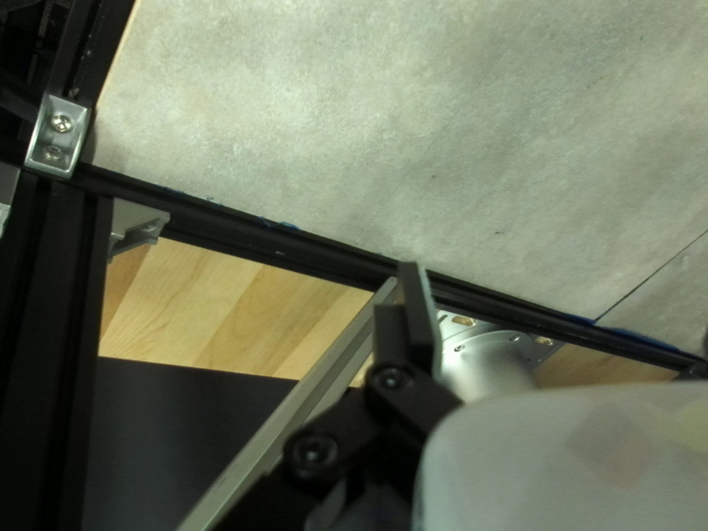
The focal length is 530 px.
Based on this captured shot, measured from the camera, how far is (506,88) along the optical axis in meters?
0.296

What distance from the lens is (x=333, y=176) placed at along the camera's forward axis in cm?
30.6

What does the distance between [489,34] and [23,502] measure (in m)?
0.275

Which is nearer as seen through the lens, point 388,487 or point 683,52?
point 388,487

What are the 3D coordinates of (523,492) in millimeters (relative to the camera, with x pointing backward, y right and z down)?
(-67, 22, 29)

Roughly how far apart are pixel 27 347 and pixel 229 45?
15.1 centimetres

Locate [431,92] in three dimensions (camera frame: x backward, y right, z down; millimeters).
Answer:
(-284, 42, -94)

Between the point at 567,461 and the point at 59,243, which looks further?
the point at 59,243

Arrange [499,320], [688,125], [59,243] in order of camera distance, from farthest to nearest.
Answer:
[499,320], [688,125], [59,243]

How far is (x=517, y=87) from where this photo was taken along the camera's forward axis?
298 mm

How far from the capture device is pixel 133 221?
0.815 feet

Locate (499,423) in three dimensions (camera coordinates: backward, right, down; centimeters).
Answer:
(-7.6, 2.1, 2.3)

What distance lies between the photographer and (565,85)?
30.7cm

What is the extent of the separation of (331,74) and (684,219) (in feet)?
1.126

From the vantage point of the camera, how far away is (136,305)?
13.55 inches

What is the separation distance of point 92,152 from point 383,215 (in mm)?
171

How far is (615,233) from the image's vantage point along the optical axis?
426 mm

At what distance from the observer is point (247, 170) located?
0.940 ft

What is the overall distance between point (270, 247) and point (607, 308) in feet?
1.206

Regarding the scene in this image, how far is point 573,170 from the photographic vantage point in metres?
0.360

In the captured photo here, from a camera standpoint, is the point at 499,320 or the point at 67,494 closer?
the point at 67,494

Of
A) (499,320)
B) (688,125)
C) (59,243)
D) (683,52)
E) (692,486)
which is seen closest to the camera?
(692,486)

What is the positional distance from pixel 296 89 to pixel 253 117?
0.085 ft
